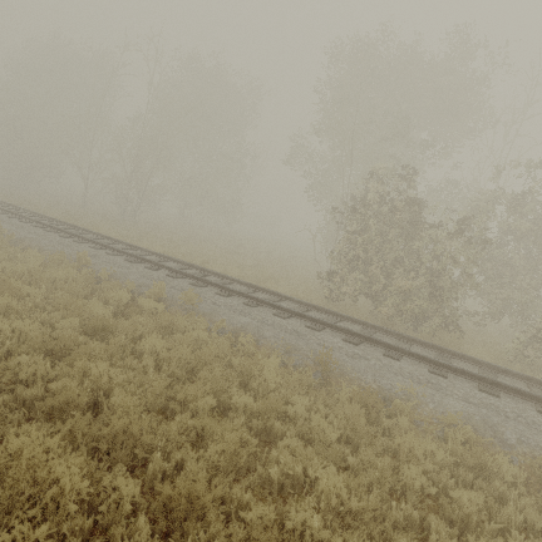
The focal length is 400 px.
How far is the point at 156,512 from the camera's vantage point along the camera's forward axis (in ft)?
15.1

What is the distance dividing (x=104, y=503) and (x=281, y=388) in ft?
14.6

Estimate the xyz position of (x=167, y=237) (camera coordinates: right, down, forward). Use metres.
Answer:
(-6.61, -2.16, 24.89)

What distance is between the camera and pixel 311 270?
24.7 metres

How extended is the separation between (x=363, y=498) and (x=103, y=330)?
5.49 m

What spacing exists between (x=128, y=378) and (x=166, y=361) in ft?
2.98

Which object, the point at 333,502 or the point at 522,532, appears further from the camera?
the point at 522,532

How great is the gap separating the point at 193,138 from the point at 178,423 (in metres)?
31.7

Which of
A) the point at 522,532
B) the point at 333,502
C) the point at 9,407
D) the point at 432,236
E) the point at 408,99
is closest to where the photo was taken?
the point at 333,502

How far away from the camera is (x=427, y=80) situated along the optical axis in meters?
25.4

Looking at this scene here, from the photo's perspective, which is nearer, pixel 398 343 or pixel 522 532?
pixel 522 532

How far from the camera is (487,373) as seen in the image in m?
10.6

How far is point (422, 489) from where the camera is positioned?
251 inches

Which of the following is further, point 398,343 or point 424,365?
point 398,343

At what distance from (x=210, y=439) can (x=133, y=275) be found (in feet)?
27.1

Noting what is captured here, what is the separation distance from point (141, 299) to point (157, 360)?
3159 mm

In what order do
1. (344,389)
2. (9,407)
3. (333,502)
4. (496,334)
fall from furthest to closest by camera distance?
(496,334) > (344,389) > (9,407) > (333,502)

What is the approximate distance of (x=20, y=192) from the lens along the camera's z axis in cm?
3297

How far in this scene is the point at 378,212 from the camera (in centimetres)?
1561

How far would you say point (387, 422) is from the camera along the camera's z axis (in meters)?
7.62

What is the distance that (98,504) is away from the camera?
4318 millimetres
